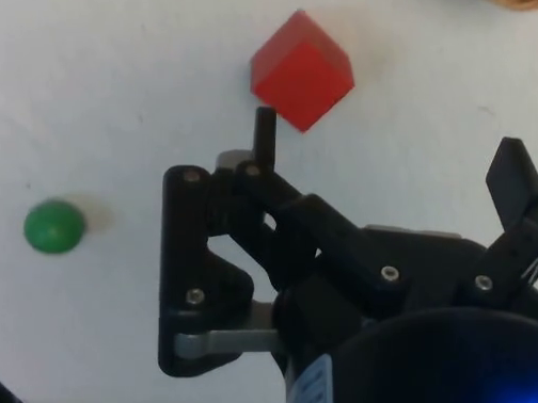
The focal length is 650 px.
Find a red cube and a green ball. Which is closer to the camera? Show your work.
Red cube: pixel (300, 70), depth ≈ 40.9 cm
Green ball: pixel (52, 226), depth ≈ 50.0 cm
Depths: 40.9 < 50.0
Answer: red cube
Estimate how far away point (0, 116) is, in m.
0.477
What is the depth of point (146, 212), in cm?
53.9
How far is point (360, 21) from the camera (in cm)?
44.2
